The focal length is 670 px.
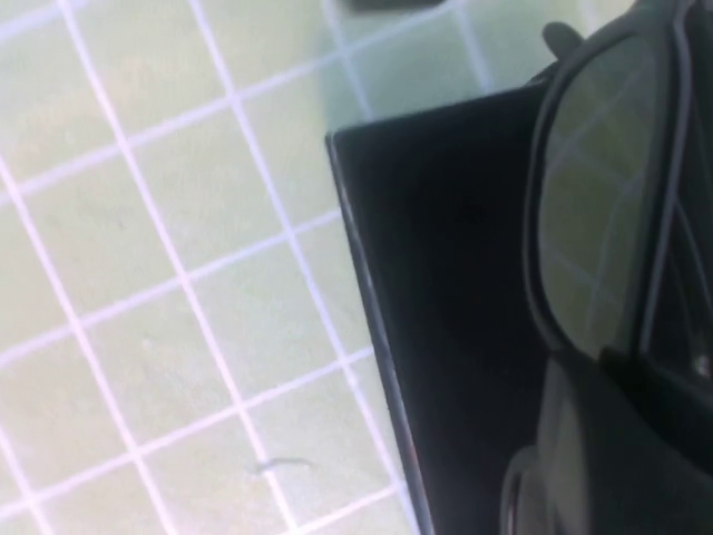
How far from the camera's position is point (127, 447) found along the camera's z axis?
235mm

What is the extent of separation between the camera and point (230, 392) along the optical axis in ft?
0.770

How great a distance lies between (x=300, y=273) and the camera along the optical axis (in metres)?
0.233

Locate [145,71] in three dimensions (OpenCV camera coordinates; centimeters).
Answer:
(-7.0, -7.0, 22.7)

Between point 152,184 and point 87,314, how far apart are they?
5.0 cm

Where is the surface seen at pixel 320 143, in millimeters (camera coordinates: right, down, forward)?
(-12, -47, 231)

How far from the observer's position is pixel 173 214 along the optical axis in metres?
0.230

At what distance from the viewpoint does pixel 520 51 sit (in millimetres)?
227

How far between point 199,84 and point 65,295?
0.279 feet

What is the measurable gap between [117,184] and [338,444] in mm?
117

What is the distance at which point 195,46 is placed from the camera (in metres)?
0.228

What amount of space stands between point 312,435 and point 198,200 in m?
0.090

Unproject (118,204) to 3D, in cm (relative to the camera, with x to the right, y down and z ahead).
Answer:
(-8.0, -2.6, 23.0)

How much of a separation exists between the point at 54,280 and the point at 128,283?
0.081 ft

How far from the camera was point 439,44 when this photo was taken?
228 millimetres

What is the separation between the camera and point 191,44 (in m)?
0.228

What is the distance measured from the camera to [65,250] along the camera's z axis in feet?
0.755

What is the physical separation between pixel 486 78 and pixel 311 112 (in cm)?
6.0
